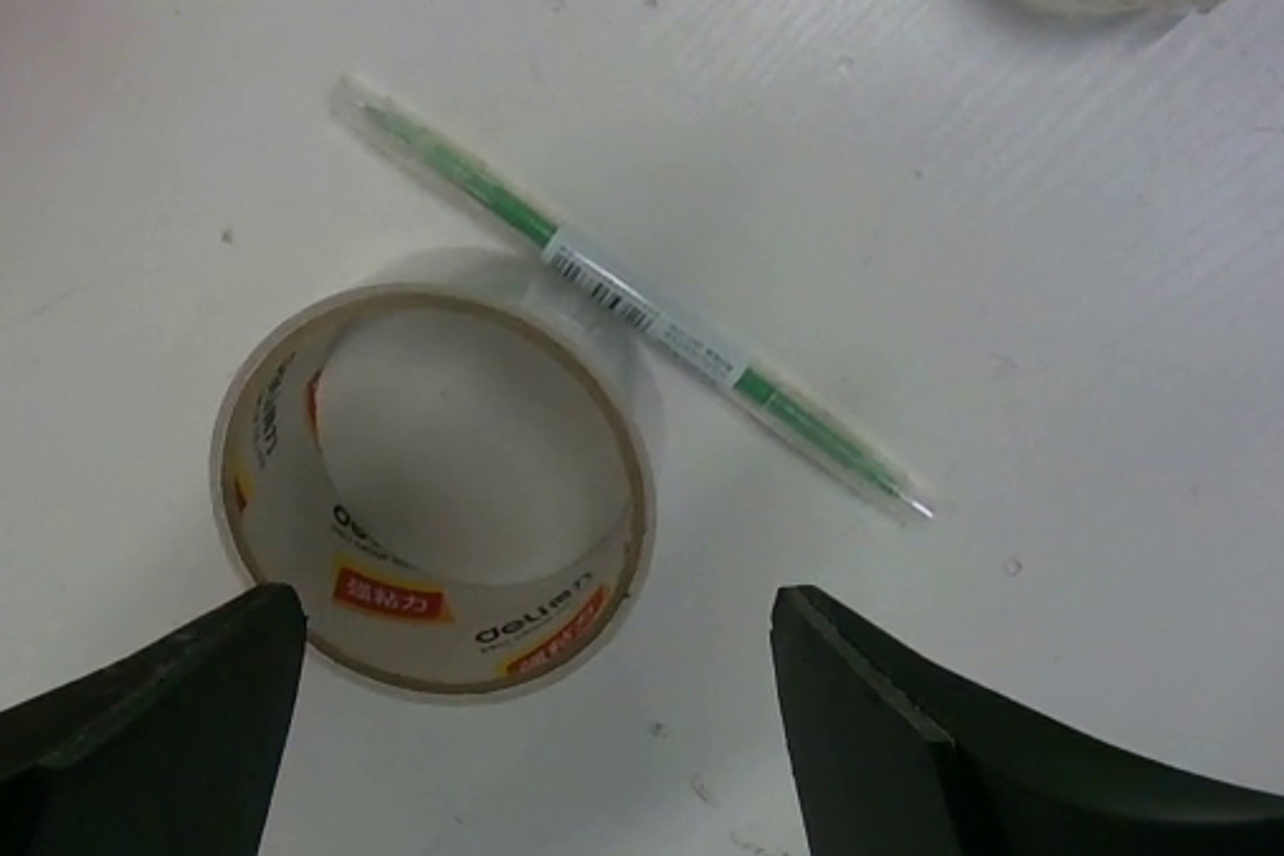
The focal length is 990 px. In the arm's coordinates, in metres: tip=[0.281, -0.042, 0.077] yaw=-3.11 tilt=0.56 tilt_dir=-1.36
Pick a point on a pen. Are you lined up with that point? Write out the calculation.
Pen: at (712, 358)
Going straight down, the gripper lands at: (585, 458)
Error right in the image ≈ 0.028 m
Error up in the image ≈ 0.023 m
Image right, in the arm's axes = (cos(yaw), sin(yaw)) = (cos(-3.11), sin(-3.11)) = (-1.000, -0.032)
Image up, in the arm's axes = (-sin(yaw), cos(yaw)) = (0.032, -1.000)
Move = error right * image right + error up * image up = 0.028 * (-1.000, -0.032) + 0.023 * (0.032, -1.000) = (-0.027, -0.024) m
New position = tip + move = (0.281, -0.042) + (-0.027, -0.024) = (0.254, -0.066) m
Distance to move = sqrt((-0.027)^2 + (-0.024)^2) = 0.036 m
Lined up (within 0.02 m)? 0.036 >= 0.02, so no
